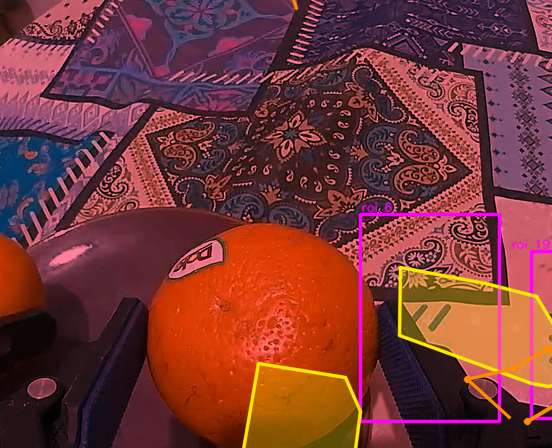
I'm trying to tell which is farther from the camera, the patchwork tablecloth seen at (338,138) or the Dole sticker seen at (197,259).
the patchwork tablecloth
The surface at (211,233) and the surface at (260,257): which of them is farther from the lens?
the surface at (211,233)
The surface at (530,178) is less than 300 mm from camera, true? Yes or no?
yes
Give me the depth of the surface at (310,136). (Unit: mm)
233 mm
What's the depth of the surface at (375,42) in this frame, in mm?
268 mm
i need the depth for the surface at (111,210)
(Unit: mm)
233 mm
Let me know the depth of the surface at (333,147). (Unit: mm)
234 mm
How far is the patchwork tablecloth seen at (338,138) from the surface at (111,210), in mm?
141 mm
